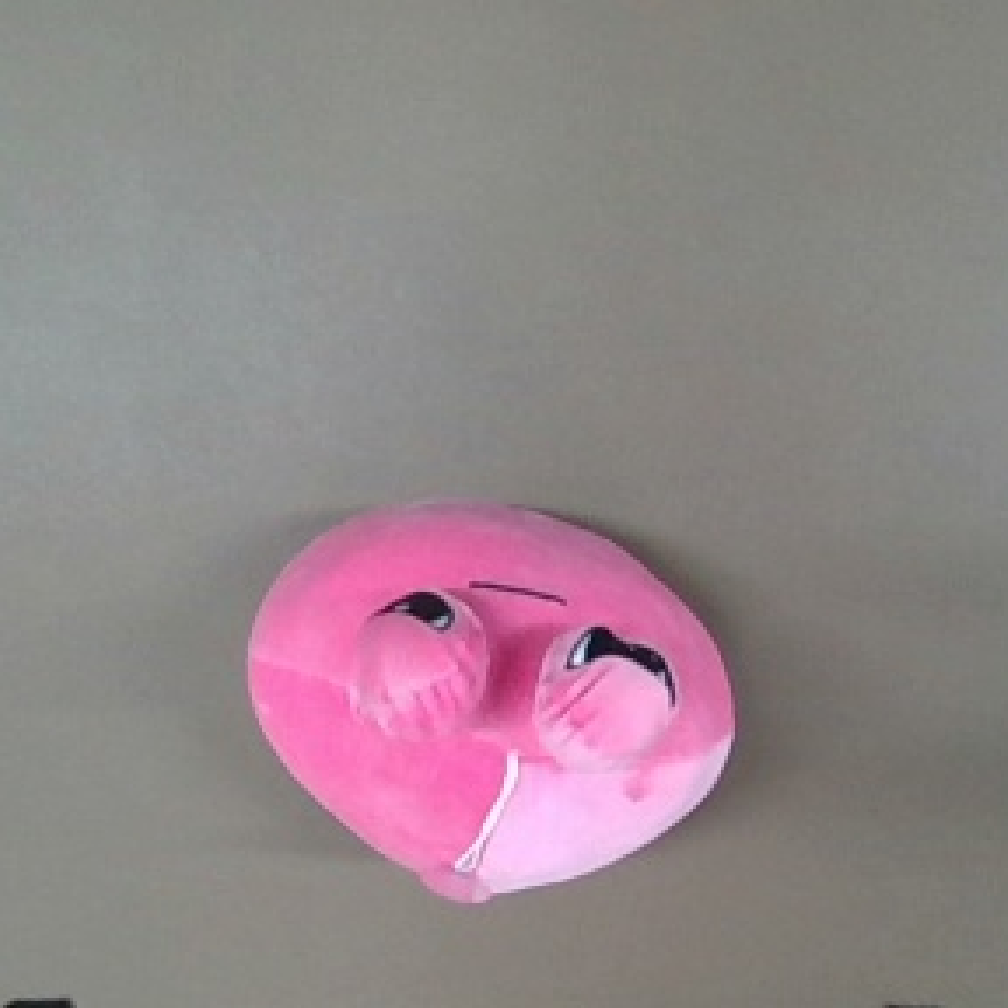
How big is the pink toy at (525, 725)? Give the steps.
Real size: about 17.2 cm
Endpoints: (329, 529), (641, 841)
Size in the image = sqrt((641 - 329)^2 + (841 - 529)^2) = 441 px
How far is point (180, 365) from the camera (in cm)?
59.8
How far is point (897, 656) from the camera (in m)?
0.611
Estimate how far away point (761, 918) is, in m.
0.625
